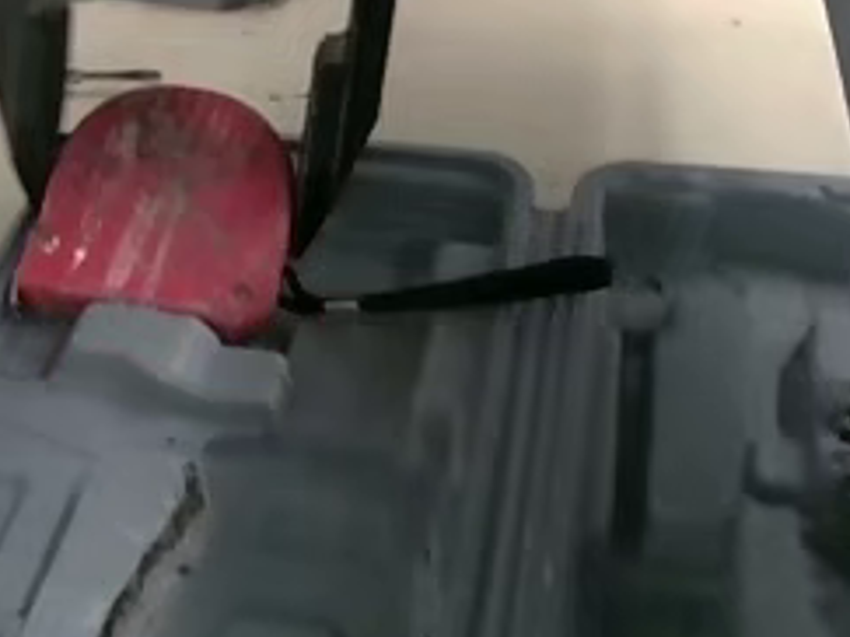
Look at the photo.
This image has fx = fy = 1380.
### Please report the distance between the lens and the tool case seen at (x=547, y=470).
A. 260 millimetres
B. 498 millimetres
A

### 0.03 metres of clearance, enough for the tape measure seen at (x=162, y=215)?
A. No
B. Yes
A

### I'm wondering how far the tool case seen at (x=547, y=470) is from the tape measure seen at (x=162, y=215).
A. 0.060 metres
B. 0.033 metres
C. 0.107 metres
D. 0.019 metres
C

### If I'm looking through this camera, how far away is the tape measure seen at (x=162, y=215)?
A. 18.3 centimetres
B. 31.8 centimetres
B

